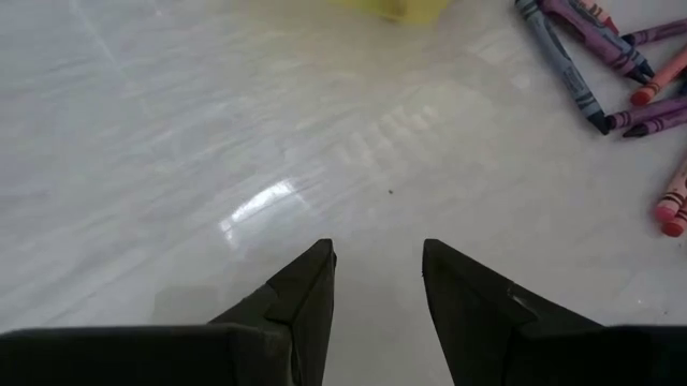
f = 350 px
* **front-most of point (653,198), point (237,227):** Point (237,227)
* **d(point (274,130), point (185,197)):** 5 centimetres
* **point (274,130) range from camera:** 16 centimetres
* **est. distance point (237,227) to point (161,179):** 4 centimetres
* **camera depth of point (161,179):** 14 centimetres
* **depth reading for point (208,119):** 15 centimetres
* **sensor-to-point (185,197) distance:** 14 centimetres
